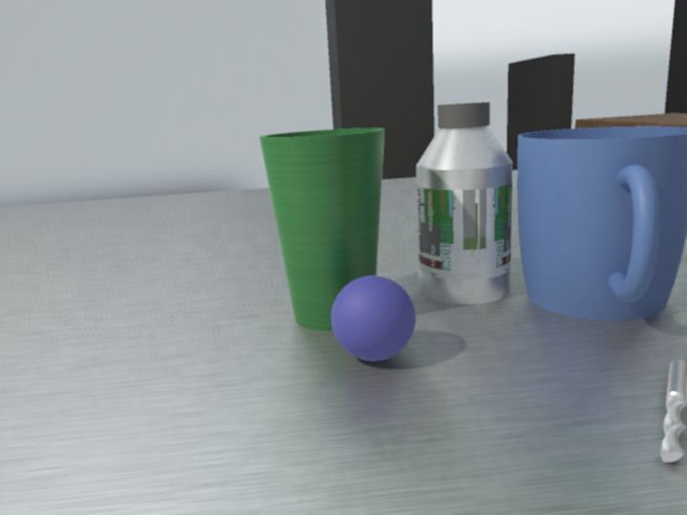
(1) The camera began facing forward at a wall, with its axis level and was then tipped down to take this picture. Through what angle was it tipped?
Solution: approx. 15 deg
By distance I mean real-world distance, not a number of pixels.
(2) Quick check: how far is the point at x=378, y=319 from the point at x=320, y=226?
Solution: approx. 6.3 centimeters
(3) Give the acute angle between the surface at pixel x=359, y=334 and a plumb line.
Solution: approx. 0 deg
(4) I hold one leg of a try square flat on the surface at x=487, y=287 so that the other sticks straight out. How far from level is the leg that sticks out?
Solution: approx. 0 deg
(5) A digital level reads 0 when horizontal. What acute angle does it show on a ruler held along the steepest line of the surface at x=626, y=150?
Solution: approx. 90 deg
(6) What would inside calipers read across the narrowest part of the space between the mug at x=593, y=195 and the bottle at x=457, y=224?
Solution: approx. 0.3 centimeters
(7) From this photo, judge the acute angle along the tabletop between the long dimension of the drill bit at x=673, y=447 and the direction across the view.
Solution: approx. 59 deg
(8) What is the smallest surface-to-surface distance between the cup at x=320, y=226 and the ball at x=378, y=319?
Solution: approx. 1.6 centimeters
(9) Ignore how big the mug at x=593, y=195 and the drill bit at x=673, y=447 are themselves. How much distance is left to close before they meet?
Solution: approx. 3.3 centimeters
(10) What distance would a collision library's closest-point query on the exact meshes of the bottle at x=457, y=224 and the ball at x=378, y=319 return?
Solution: approx. 6.2 centimeters
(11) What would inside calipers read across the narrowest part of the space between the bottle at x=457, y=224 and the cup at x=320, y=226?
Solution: approx. 3.0 centimeters
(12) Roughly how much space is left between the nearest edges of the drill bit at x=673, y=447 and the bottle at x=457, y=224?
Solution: approx. 10.9 centimeters
